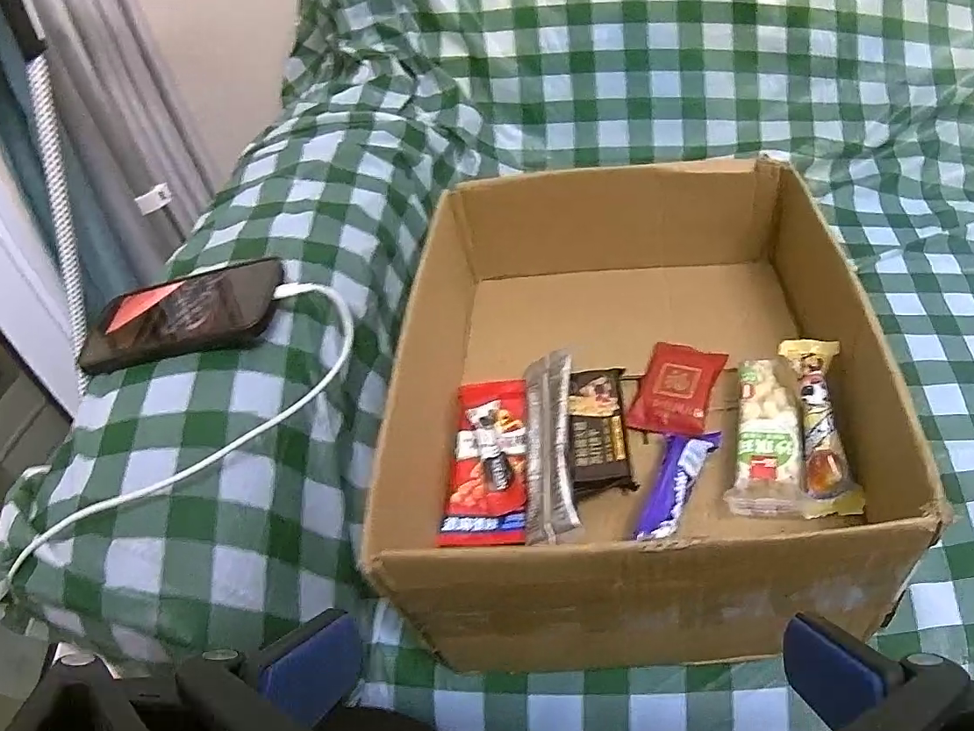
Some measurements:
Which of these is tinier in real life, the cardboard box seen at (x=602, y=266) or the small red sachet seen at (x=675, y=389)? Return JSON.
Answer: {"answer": "small red sachet"}
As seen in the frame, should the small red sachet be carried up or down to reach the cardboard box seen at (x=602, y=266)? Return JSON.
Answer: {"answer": "up"}
